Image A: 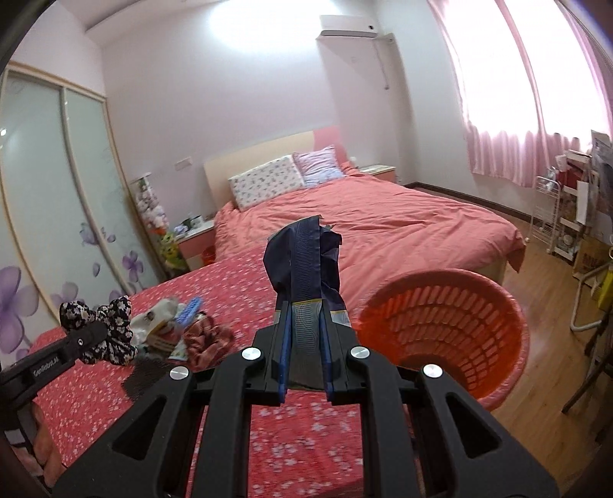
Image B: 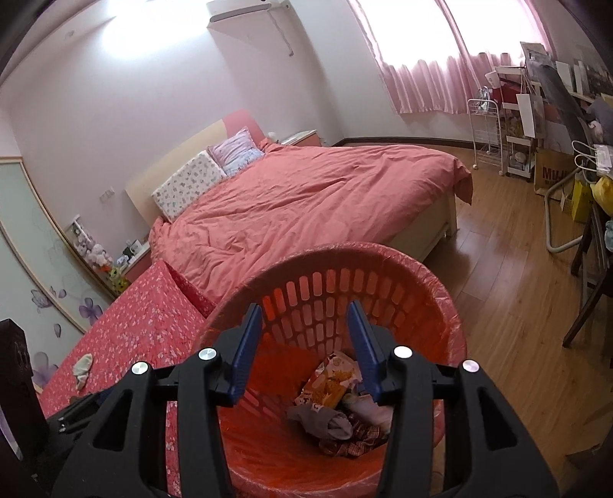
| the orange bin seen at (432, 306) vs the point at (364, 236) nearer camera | the orange bin seen at (432, 306) |
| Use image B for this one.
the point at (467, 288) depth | 0.85 metres |
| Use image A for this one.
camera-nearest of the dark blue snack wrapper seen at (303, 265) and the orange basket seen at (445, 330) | the dark blue snack wrapper |
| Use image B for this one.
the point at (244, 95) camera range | 2.11 metres |
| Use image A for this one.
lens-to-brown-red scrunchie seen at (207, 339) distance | 0.31 metres |
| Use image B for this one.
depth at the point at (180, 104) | 1.78 metres |
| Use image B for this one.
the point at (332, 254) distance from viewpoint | 0.27 metres |
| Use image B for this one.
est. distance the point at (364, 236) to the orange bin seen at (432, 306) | 0.52 metres |
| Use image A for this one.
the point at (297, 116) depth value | 2.26 metres |
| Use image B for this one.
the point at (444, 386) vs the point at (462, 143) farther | the point at (462, 143) |
